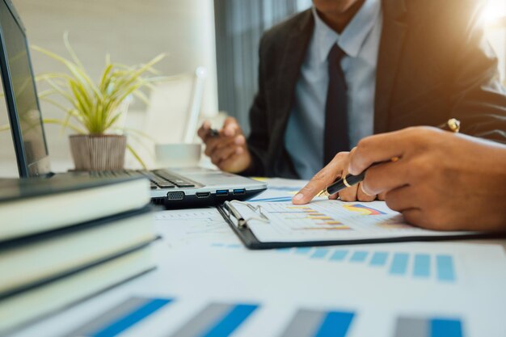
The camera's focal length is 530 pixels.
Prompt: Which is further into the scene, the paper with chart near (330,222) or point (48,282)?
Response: paper with chart near (330,222)

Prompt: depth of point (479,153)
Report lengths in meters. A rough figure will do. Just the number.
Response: 0.50

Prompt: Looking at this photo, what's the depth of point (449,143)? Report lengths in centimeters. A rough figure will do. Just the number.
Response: 50

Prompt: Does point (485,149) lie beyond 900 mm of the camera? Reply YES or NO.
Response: NO

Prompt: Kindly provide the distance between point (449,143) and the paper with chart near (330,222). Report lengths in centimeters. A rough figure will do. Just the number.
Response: 14

